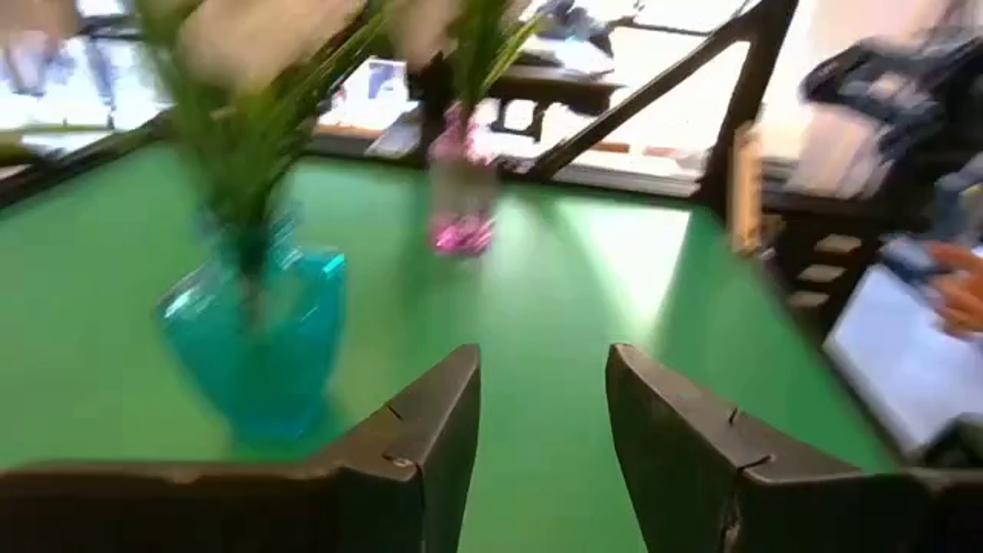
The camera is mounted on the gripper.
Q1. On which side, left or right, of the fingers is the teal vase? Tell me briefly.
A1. Left, judging by the image.

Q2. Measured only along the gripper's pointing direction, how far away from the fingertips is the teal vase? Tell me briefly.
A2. Approx. 122 mm.

